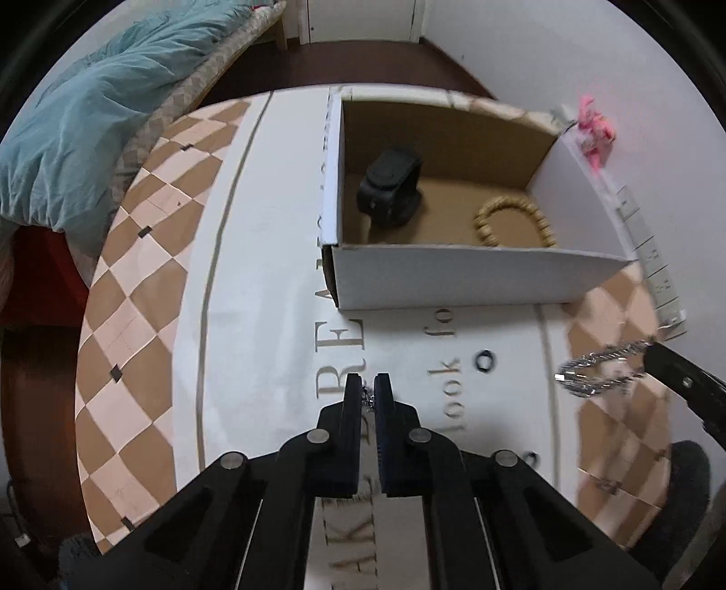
From the lens, the point at column 154, row 370 is about 14 cm away.
Relative to the camera, the open white cardboard box at column 477, row 277 sits at a depth of 13 cm.
distance from the point at column 154, row 370 to the open white cardboard box at column 477, row 277 is roughly 20 cm
Looking through the camera, the point at column 359, row 104 is about 15 cm away.
